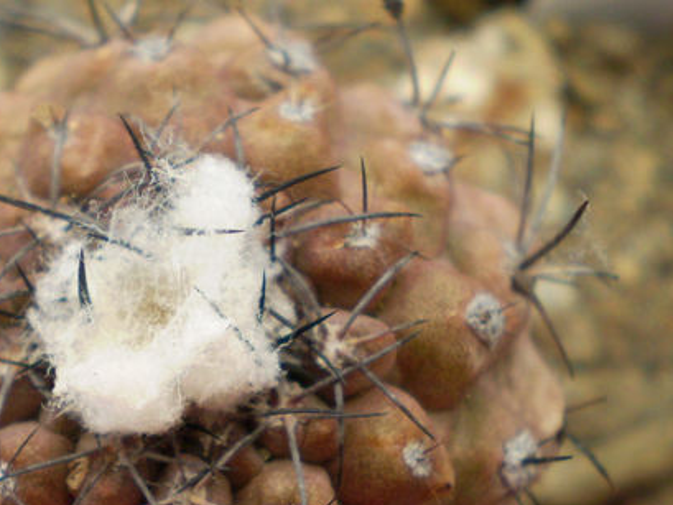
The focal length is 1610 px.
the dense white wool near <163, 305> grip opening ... 0.6 inches
